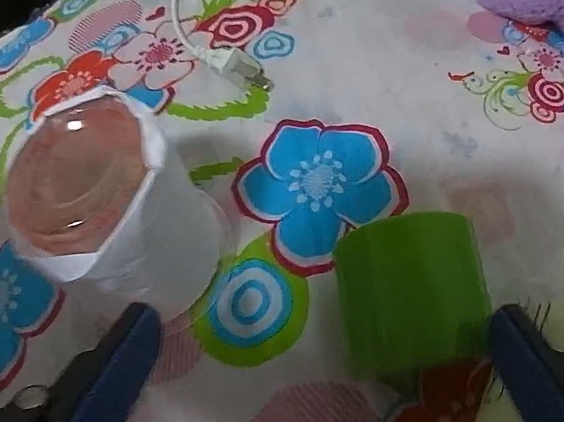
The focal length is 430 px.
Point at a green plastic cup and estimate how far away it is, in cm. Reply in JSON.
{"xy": [413, 294], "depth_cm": 11.9}
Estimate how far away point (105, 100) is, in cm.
12.8
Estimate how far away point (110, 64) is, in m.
0.252
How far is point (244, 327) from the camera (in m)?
0.161
